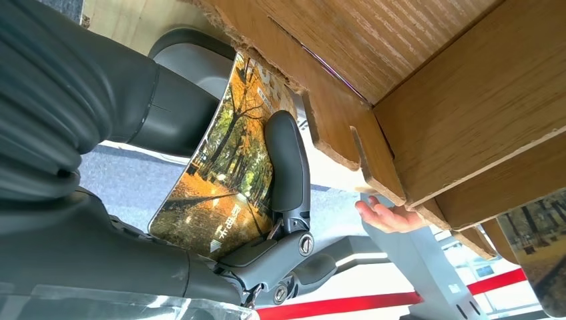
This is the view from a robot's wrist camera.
**i need the depth for the surface at (540, 261)
Roughly is fine.**
86 mm.

**Depth reading at the surface at (530, 266)? Roughly is fine.**
87 mm.

**How far does the surface at (530, 266) sit from the surface at (540, 261)? Roughly is fine.**
3 mm.

**Could you estimate how far the surface at (488, 141) is from the camera? Roughly is fine.**
90 mm.

**Tell me the distance between the camera and the surface at (534, 192). Roughly is fine.**
94 mm.

**distance from camera to the surface at (488, 285)? Roughly is fine.**
1104 mm.

